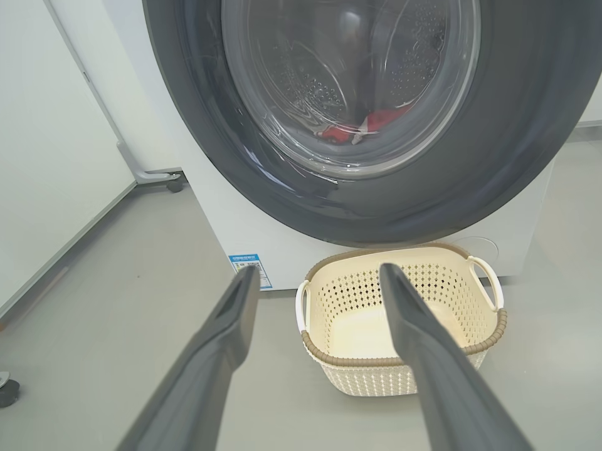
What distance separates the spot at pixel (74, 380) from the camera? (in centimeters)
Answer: About 62 centimeters from the camera.
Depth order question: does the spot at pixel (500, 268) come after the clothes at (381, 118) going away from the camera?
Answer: yes
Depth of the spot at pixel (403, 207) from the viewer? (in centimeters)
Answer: The depth is 43 centimeters.
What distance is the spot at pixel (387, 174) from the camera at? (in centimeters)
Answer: Depth: 44 centimeters.
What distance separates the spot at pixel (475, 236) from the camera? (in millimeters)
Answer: Estimated at 520 millimeters.
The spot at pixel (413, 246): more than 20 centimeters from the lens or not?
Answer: yes
